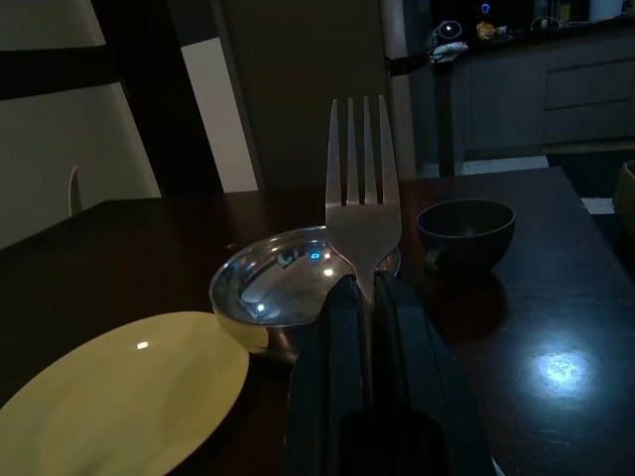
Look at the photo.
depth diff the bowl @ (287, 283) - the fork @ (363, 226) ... 25.5 centimeters.
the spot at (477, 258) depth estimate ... 37.7 centimeters.
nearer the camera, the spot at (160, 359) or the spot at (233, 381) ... The spot at (233, 381).
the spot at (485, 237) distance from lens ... 36.1 centimeters.
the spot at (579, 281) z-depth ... 35.7 centimeters.
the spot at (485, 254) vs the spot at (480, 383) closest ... The spot at (480, 383).
